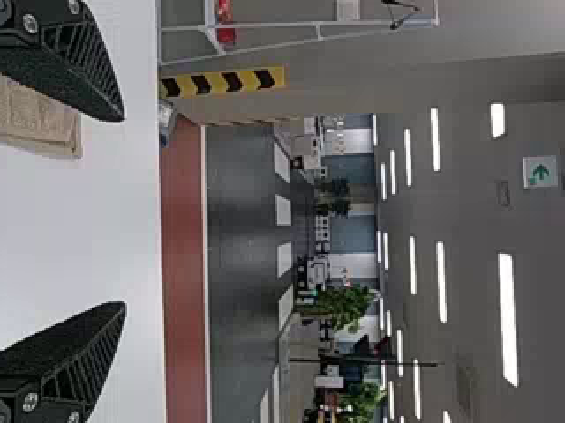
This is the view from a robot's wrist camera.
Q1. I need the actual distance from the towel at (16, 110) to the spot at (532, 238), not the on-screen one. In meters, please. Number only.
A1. 3.83

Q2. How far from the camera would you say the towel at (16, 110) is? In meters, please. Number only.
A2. 0.31

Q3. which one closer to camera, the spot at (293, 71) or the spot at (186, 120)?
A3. spot at (293, 71)

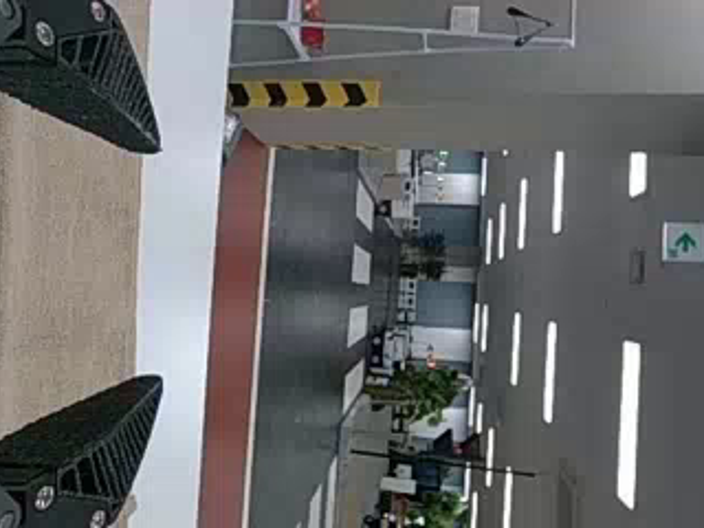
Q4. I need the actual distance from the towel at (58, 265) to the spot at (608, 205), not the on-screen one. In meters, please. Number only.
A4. 5.00

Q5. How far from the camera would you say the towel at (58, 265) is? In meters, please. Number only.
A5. 0.34

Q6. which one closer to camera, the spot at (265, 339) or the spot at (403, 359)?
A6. spot at (265, 339)

